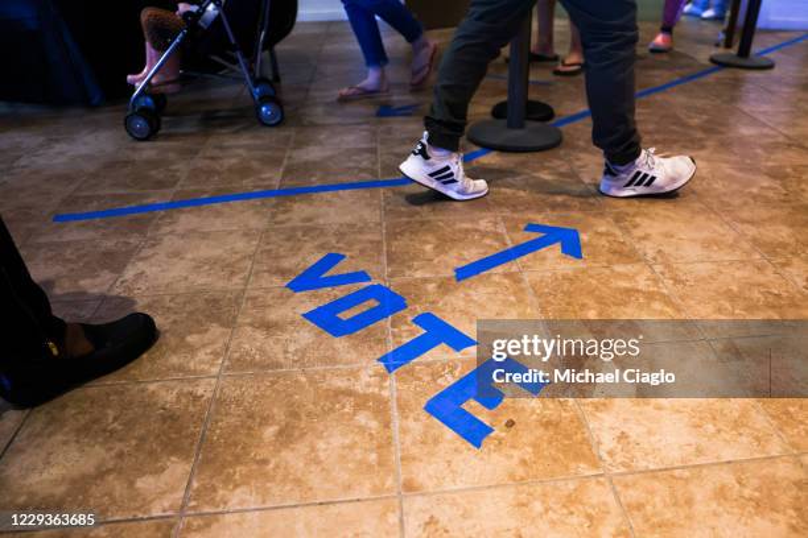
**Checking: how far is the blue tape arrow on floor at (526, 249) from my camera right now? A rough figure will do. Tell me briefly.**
213 centimetres or so.

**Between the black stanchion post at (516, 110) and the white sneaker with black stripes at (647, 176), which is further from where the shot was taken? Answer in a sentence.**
The black stanchion post is further away.

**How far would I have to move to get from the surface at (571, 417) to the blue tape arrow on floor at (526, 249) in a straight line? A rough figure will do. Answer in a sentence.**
My estimate is 62 centimetres.

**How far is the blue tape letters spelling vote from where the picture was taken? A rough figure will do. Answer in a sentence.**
The blue tape letters spelling vote sits about 180 centimetres away.

